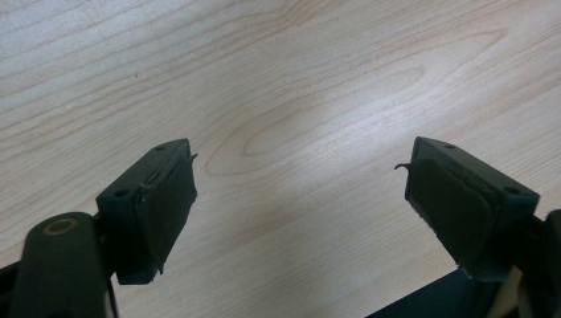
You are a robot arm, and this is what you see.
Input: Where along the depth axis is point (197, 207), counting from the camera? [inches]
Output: approximately 6.0 inches
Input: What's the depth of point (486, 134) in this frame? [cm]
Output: approximately 16.4 centimeters
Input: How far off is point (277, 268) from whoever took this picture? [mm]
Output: approximately 165 millimeters
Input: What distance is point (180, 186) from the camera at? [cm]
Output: approximately 9.2 centimeters
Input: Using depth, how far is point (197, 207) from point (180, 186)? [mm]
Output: approximately 63 millimeters
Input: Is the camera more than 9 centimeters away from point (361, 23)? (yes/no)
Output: yes
